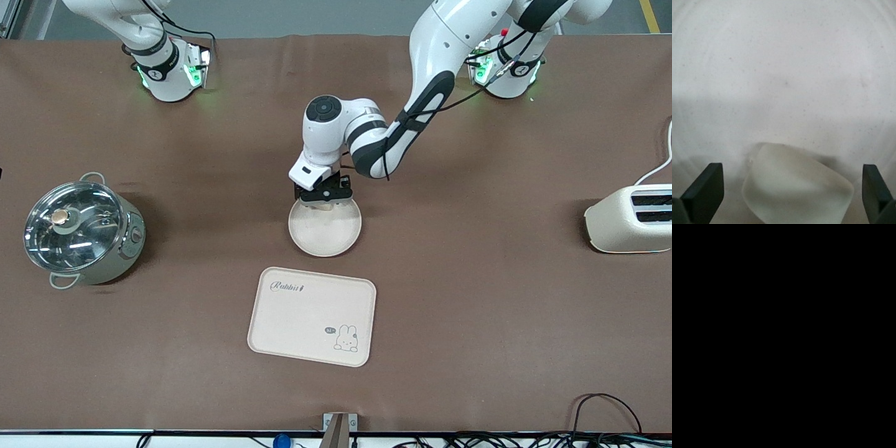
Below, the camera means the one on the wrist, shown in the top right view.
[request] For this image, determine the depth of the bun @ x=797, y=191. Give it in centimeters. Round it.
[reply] 14 centimetres
